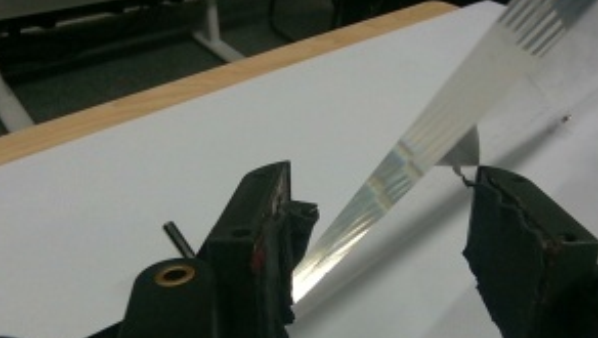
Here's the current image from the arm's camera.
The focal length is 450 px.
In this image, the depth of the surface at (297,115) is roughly 36 centimeters.
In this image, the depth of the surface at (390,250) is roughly 25 centimeters.
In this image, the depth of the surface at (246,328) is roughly 8 centimeters.
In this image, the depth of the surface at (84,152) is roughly 31 centimeters.
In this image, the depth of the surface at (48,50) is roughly 181 centimeters.
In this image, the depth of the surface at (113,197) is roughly 28 centimeters.
